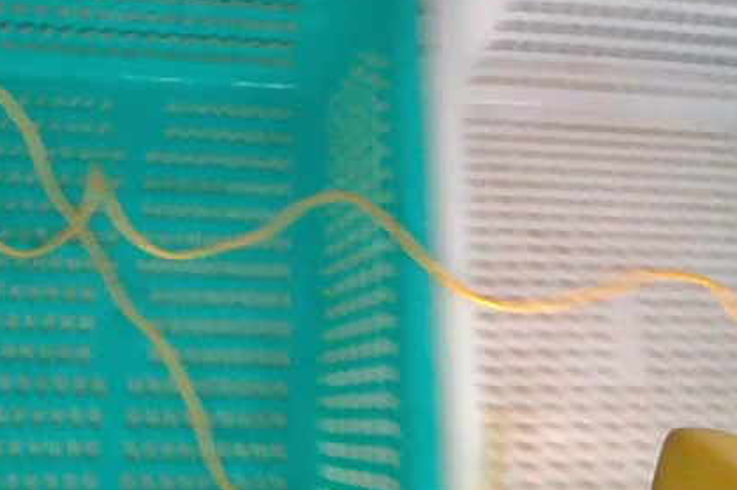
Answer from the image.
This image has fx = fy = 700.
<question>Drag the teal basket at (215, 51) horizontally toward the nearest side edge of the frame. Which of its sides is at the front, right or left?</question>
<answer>left</answer>
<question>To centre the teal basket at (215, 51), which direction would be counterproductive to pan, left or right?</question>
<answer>right</answer>
